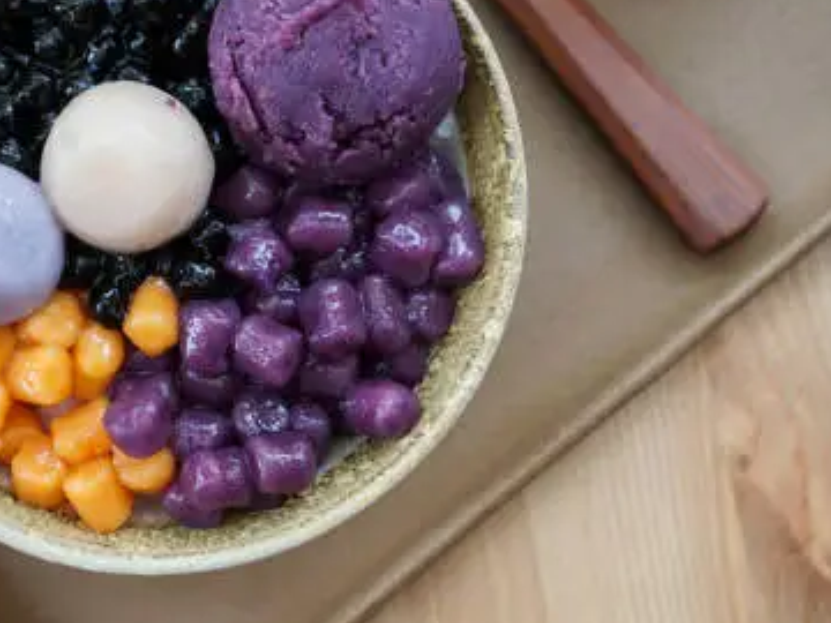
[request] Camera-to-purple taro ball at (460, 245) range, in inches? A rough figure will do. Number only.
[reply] 17
